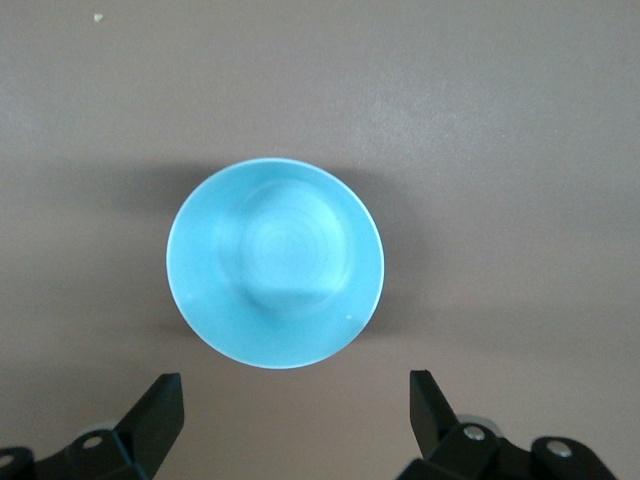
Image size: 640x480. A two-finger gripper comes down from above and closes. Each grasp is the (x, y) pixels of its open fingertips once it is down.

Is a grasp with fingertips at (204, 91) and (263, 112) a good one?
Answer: No

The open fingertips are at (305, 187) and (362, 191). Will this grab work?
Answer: No

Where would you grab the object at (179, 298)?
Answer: [[199, 343], [248, 282]]

